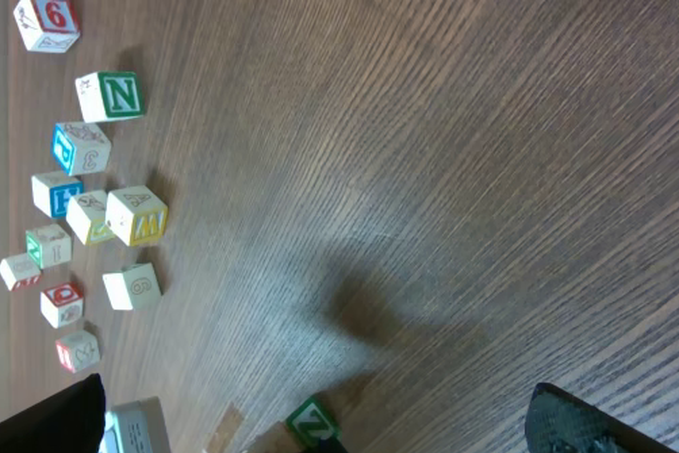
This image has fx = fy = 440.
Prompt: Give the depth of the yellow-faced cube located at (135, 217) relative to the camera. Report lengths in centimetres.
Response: 30.5 centimetres

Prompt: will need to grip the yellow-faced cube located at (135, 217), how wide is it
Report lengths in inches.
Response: 1.7 inches

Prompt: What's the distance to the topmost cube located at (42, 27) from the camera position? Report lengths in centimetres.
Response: 31.3 centimetres

